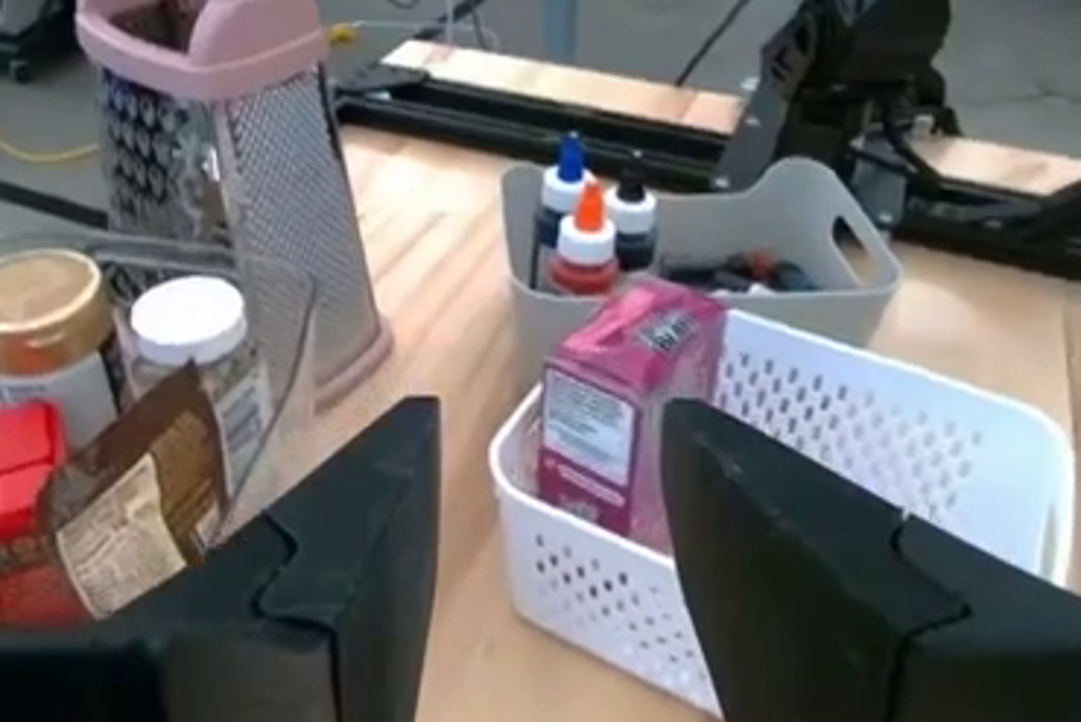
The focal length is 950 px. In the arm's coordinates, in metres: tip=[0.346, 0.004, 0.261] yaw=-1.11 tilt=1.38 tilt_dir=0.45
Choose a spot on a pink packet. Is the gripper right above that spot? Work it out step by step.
Pink packet: at (623, 407)
Spot straight below the gripper: below the picture
Error right in the picture ≈ 0.050 m
Error up in the picture ≈ 0.175 m
Picture right, in the arm's axes = (cos(yaw), sin(yaw)) = (cos(-1.11), sin(-1.11)) = (0.445, -0.896)
Picture up, in the arm's axes = (-sin(yaw), cos(yaw)) = (0.896, 0.445)
Move = error right × picture right + error up × picture up = 0.050 × (0.445, -0.896) + 0.175 × (0.896, 0.445) = (0.179, 0.033) m
Target = tip + move = (0.346, 0.004) + (0.179, 0.033) = (0.525, 0.037) m
Distance to move = √(0.179² + 0.033²) = 0.182 m
Lined up (within 0.02 m)? 0.182 ≥ 0.02, so no
